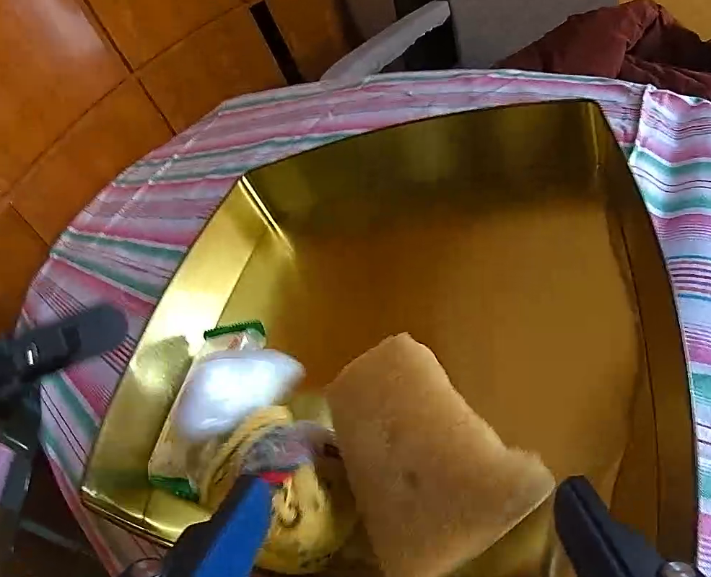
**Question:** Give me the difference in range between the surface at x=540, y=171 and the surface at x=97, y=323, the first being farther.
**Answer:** It's 14.4 cm farther away.

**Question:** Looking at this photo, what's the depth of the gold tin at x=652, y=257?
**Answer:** Close to 15.4 cm.

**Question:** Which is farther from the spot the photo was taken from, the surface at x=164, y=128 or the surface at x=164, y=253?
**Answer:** The surface at x=164, y=128 is further away.

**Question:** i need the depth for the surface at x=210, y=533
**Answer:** 8.3 cm or so.

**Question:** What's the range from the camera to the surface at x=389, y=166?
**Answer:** I'd say 32.4 cm.

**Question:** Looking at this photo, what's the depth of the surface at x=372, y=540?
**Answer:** 11.8 cm, roughly.

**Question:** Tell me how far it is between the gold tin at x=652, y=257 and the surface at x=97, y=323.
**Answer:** Best guess: 21.6 cm.

